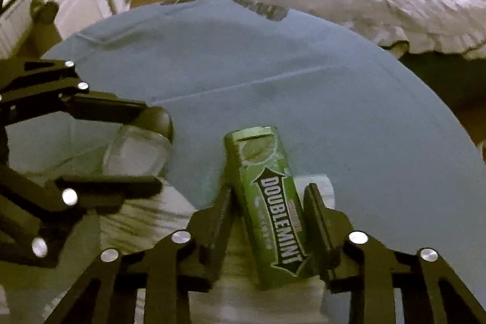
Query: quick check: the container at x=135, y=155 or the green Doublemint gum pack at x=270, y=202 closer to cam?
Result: green Doublemint gum pack
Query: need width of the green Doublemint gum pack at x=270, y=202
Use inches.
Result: 1.0
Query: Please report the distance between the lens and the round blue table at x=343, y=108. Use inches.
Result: 6.2
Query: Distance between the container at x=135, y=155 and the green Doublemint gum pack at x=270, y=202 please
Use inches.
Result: 3.3
